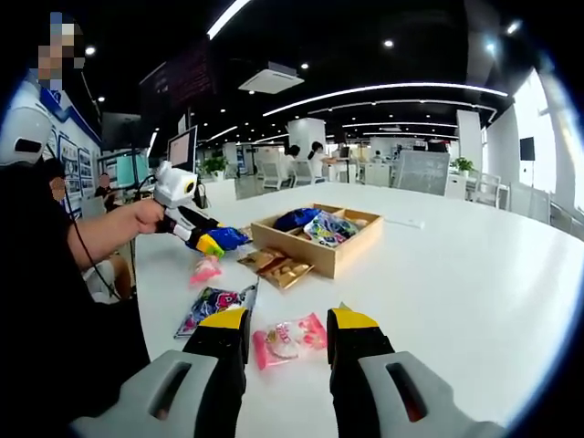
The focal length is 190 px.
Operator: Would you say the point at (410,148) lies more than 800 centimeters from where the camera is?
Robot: no
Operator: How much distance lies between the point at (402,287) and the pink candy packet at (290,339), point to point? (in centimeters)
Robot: About 17.3 centimeters, straight-line.
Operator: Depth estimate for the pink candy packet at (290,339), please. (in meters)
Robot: About 0.141 meters.
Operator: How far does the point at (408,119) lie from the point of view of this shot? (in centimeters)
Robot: The point at (408,119) sits about 449.7 centimeters away.
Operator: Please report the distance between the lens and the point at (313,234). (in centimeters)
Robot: The point at (313,234) sits about 30.9 centimeters away.
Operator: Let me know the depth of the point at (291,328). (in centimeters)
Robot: The point at (291,328) sits about 15.4 centimeters away.
